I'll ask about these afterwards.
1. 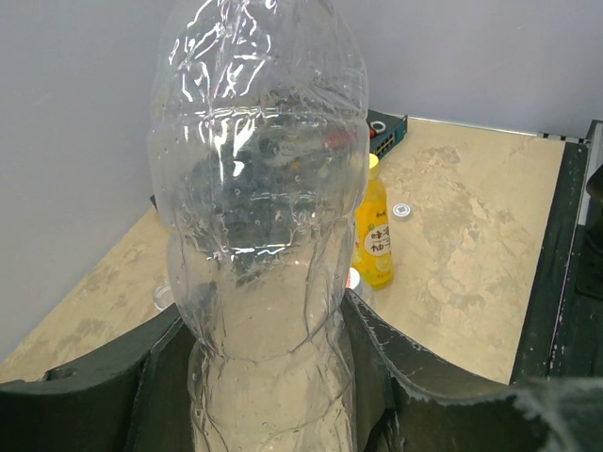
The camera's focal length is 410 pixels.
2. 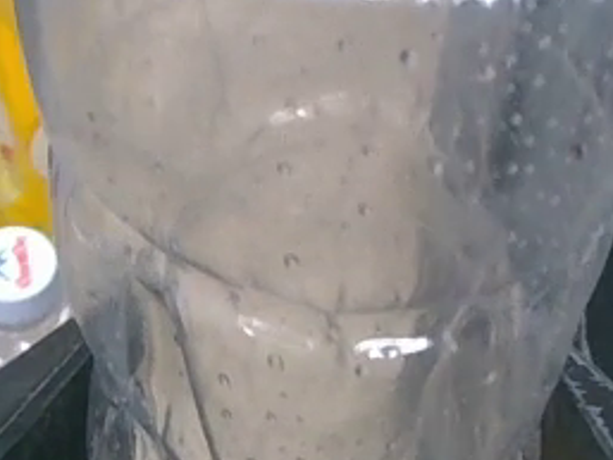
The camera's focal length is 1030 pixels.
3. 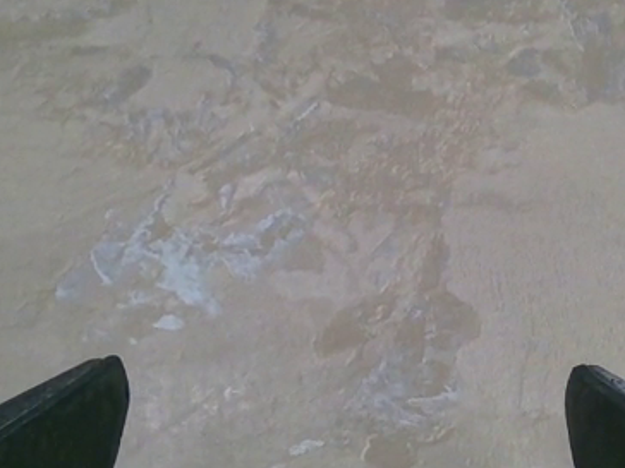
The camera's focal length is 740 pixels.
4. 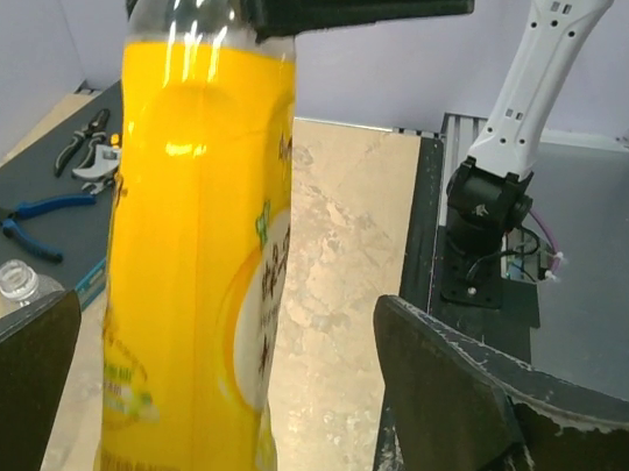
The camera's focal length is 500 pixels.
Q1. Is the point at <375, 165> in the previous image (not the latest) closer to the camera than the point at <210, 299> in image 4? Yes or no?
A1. no

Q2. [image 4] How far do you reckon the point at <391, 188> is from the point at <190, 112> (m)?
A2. 0.699m

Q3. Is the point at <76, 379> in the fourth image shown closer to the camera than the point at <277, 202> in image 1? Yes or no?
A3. no

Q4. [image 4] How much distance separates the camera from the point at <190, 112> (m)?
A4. 0.105m

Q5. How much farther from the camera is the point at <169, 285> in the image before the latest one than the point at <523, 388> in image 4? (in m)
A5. 0.140m

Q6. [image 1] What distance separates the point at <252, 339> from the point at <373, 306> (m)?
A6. 0.517m

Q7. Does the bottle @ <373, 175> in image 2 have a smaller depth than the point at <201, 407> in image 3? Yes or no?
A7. yes

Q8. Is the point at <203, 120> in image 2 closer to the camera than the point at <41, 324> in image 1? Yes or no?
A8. yes

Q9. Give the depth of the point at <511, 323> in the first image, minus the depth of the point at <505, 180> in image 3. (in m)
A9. 0.302m

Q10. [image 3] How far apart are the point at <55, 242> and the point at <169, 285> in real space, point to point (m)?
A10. 0.039m

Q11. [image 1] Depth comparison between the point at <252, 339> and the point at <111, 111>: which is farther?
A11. the point at <111, 111>

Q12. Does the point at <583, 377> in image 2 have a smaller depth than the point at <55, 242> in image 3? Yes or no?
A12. yes

